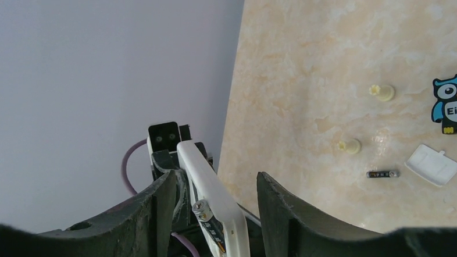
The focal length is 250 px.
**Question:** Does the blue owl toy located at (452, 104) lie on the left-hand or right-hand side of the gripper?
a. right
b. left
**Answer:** a.

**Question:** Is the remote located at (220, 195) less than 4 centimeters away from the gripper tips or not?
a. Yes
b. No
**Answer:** a.

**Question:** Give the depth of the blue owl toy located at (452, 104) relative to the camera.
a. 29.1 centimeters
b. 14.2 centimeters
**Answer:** a.

